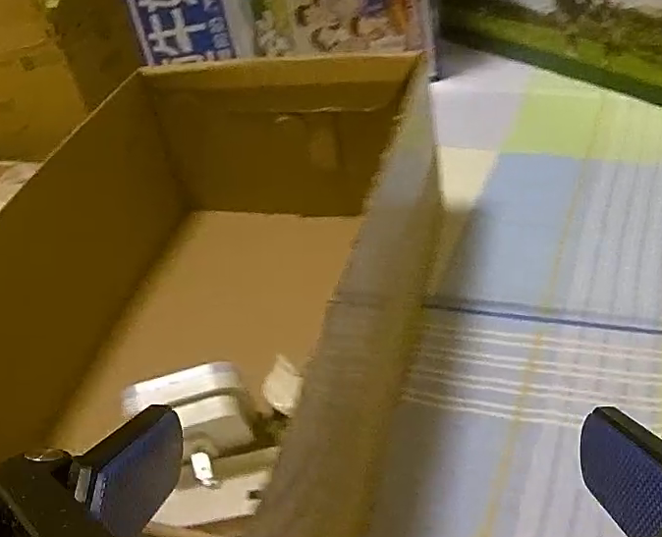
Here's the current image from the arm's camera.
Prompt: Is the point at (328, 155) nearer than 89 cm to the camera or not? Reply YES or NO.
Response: YES

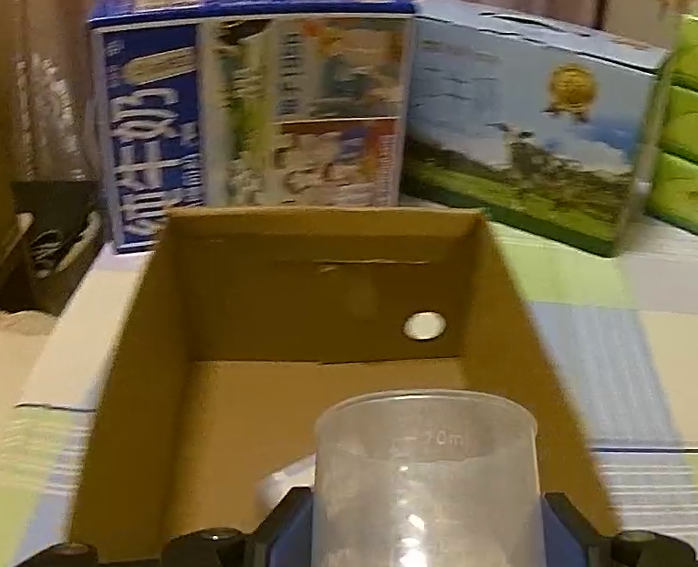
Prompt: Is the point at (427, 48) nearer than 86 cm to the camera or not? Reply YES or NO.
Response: YES

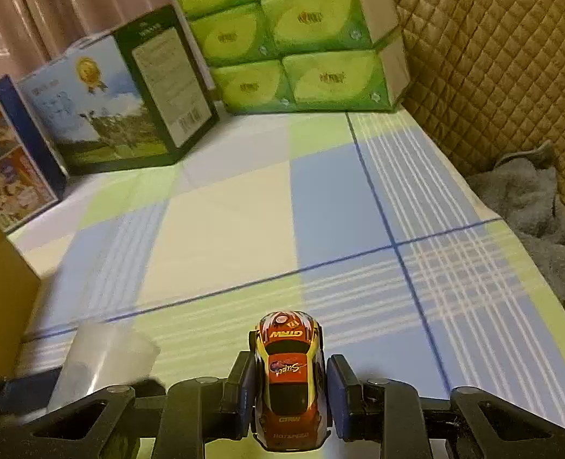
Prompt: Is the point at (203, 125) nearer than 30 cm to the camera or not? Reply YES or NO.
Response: NO

